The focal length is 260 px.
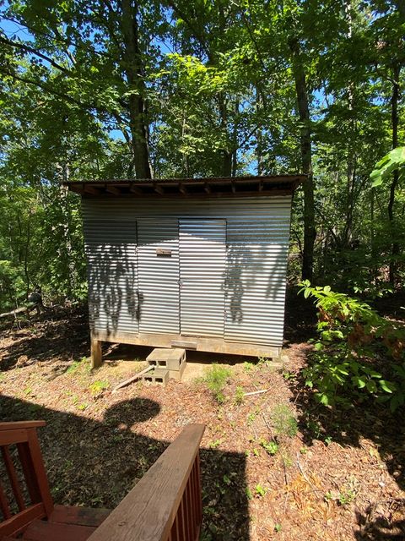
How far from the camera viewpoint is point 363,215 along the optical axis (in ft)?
39.4

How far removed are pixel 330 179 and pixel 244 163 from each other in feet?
15.7

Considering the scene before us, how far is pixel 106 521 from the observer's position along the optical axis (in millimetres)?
832

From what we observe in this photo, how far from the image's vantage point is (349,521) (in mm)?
2371

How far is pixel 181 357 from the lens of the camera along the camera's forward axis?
503cm

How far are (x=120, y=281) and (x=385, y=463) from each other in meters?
4.79

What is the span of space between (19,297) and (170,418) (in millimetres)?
9203

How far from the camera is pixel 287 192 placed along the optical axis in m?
4.37

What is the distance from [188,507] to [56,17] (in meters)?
9.47

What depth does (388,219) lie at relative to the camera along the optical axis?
7074mm

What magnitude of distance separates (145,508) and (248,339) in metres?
4.17

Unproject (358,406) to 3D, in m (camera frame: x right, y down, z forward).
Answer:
(2.06, 1.79, 3.50)

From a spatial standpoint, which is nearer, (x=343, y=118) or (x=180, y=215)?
(x=180, y=215)

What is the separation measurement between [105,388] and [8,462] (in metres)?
3.43

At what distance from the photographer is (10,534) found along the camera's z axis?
5.29ft

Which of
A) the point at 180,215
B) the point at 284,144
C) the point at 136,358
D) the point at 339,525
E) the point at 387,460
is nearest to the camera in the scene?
the point at 339,525

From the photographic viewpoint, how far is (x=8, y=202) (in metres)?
9.11

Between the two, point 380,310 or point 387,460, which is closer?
point 387,460

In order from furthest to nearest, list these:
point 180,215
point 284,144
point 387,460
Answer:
point 284,144, point 180,215, point 387,460

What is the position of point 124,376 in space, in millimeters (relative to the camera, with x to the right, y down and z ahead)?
(-1563, 2121, 5293)

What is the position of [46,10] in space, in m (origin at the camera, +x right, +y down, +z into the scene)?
(-3.49, -5.82, 5.93)

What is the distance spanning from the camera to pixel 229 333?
4.98 metres

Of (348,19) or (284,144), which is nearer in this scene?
(348,19)
